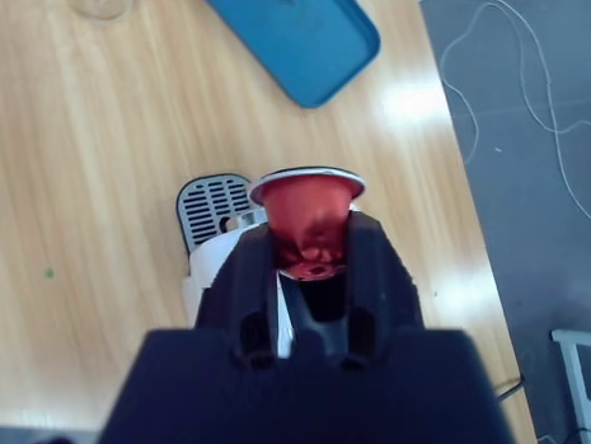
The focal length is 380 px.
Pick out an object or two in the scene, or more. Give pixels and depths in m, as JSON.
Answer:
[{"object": "coffee capsule", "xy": [308, 222], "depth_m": 0.105}]

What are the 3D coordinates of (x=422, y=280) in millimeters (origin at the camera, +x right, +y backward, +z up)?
(166, -484, -76)

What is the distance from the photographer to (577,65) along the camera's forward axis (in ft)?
6.552

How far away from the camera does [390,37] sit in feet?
1.738

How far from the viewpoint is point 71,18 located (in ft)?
1.261

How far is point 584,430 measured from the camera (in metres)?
1.576

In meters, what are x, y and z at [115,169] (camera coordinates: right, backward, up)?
(-0.174, -0.375, 0.050)

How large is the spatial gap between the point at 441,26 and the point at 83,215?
1.772 metres

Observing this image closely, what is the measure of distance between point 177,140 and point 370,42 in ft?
0.952

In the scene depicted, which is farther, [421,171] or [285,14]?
[421,171]

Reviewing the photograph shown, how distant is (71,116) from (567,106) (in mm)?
2278

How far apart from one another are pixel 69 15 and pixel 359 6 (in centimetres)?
33.5

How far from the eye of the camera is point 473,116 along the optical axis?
65.03 inches

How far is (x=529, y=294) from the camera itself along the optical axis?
1.607 metres

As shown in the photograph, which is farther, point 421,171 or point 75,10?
point 421,171

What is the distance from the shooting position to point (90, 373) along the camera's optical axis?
337mm

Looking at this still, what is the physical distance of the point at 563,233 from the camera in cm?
174.6

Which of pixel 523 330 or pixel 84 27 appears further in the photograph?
pixel 523 330
